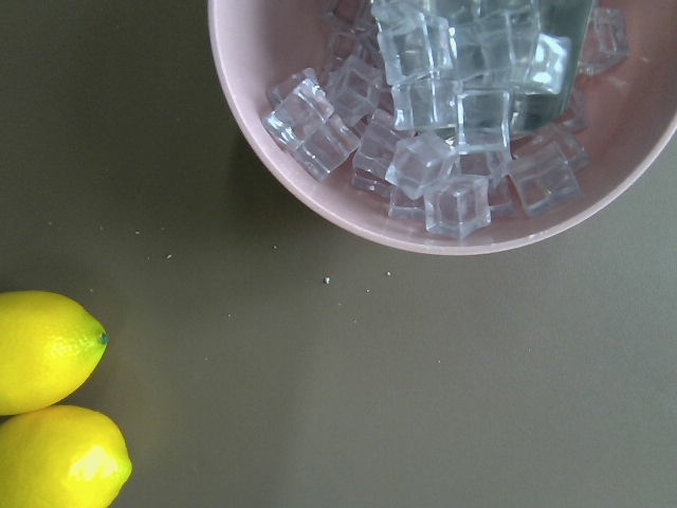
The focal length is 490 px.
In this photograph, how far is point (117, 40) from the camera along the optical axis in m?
0.299

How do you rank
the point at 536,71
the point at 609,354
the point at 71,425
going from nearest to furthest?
the point at 536,71 → the point at 71,425 → the point at 609,354

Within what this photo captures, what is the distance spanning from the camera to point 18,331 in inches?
9.98

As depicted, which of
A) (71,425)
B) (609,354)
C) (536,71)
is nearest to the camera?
(536,71)

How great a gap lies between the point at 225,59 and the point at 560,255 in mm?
218

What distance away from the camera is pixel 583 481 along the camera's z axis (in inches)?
11.79

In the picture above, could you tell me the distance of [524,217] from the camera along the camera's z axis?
0.223m

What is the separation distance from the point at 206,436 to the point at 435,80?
248mm

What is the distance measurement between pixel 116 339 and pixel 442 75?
24.6 centimetres

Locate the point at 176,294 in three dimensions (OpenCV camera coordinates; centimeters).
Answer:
(-10.2, 2.6, 30.5)

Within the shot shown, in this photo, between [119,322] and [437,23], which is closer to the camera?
[437,23]

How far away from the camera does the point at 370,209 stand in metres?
0.250

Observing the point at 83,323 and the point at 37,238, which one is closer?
the point at 83,323

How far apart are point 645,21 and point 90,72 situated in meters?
0.304

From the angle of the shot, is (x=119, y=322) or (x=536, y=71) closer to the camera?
(x=536, y=71)

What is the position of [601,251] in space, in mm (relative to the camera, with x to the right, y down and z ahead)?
(157, -1, 293)

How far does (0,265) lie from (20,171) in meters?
0.060

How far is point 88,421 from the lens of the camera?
0.272 metres

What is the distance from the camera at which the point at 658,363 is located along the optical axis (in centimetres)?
29.5

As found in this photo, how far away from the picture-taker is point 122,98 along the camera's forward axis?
0.987 ft

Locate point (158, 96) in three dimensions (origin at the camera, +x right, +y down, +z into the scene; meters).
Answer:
(-0.111, -0.095, 0.300)

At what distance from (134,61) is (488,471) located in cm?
33.3

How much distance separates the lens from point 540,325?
0.973 feet
